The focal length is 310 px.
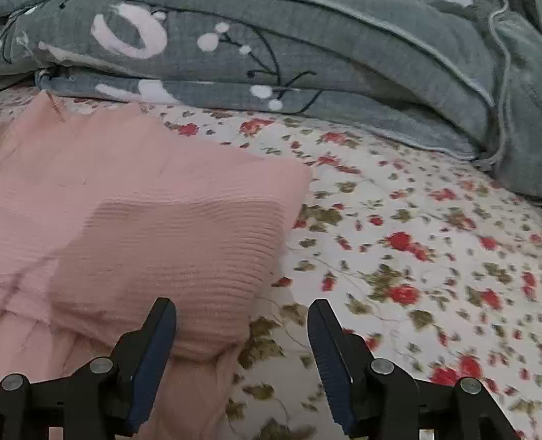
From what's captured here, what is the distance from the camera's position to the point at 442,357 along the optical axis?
0.138 metres

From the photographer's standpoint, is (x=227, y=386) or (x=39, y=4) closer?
(x=227, y=386)

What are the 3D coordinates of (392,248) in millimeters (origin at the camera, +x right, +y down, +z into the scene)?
(82, 19, 201)

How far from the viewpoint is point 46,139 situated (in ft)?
0.738

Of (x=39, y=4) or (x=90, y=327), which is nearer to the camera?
(x=90, y=327)

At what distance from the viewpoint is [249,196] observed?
17.3cm

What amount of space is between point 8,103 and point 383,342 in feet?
1.629

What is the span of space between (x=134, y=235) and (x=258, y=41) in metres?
0.250

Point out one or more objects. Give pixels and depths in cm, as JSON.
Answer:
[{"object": "sweater", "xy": [93, 226], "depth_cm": 14.7}]

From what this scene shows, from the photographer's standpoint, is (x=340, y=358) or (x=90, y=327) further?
(x=90, y=327)

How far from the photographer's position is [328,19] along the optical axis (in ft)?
0.894

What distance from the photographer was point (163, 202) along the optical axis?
17.0 centimetres

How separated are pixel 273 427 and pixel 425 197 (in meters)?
0.237

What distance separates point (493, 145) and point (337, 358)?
38.9 cm

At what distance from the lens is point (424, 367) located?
13.2 cm

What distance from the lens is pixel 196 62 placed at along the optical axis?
0.978 feet

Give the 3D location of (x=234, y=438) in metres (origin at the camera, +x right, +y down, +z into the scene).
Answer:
(-0.012, 0.083, 0.098)

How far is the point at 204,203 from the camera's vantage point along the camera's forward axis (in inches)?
6.70
